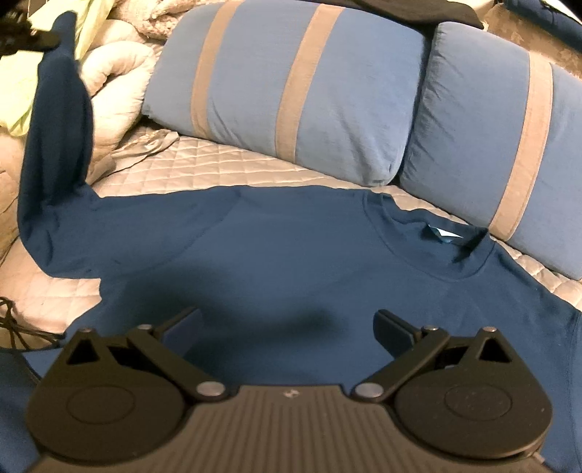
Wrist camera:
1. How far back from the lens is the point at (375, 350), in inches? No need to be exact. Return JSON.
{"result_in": 8}
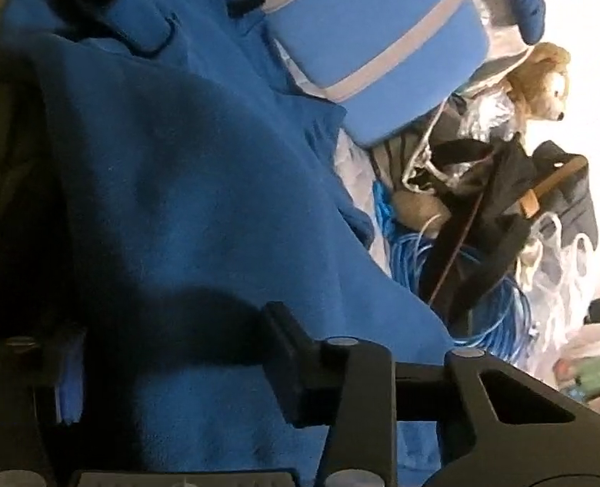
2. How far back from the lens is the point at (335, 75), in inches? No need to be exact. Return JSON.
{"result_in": 34}
